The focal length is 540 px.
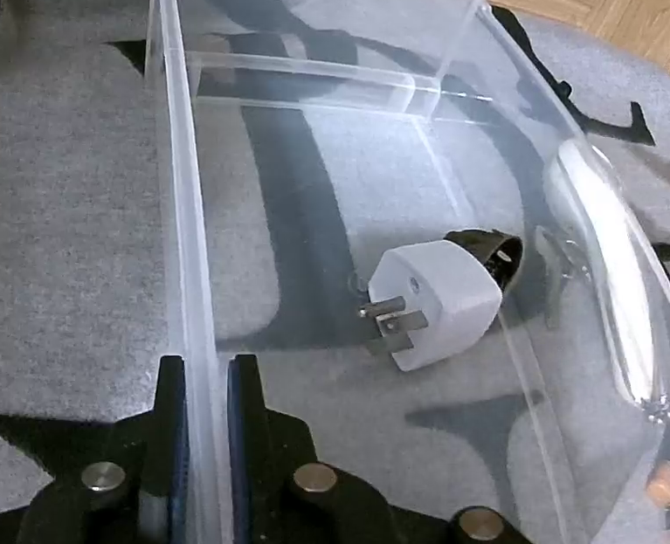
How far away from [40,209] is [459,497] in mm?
188

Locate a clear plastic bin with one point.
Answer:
(185, 161)

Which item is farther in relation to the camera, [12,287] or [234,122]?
[234,122]

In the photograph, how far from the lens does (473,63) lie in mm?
247

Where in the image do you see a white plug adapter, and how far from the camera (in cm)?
(433, 303), 16.9 cm

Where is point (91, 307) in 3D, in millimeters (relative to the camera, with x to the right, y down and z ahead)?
(-81, 13, 167)

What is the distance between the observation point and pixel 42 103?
0.206 meters

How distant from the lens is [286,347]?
18.4 cm

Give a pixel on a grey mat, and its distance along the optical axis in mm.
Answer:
(36, 216), 179 mm

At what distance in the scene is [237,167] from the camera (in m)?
0.223

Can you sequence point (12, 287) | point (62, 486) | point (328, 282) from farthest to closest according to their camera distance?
point (328, 282), point (12, 287), point (62, 486)

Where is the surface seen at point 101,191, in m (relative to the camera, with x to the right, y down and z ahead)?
(-0.091, -0.032, 0.195)

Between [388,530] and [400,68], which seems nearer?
[388,530]

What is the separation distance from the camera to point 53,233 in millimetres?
177

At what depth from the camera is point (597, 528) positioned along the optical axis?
0.598 ft

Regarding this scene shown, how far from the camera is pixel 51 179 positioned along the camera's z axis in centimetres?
19.0

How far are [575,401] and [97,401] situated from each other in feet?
0.597

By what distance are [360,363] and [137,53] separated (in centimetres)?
18.7

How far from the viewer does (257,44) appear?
228 millimetres

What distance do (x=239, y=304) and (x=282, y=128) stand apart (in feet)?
0.324
